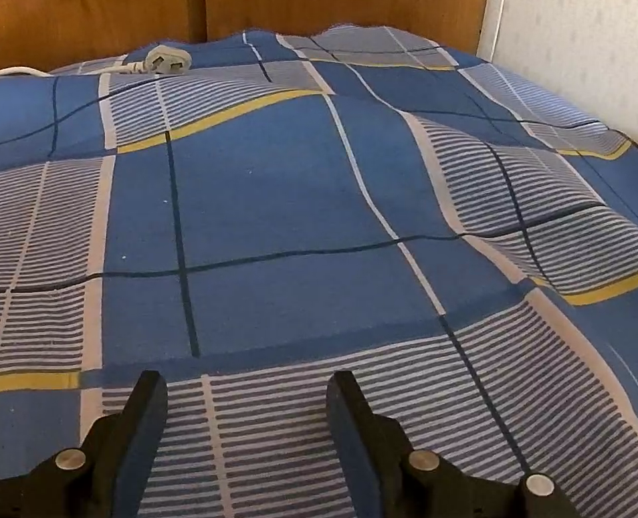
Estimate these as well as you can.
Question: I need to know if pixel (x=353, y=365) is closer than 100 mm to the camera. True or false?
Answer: false

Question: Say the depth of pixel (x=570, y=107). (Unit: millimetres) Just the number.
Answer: 369

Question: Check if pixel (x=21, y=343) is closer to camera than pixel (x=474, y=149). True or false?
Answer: true

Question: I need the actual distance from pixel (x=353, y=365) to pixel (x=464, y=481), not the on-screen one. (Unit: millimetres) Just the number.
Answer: 74

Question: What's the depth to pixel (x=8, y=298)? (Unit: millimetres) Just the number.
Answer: 135

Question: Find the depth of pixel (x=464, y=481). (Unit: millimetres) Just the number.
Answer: 68

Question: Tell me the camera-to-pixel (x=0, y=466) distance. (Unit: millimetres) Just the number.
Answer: 87

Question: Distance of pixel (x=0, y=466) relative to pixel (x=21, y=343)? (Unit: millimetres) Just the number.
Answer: 51

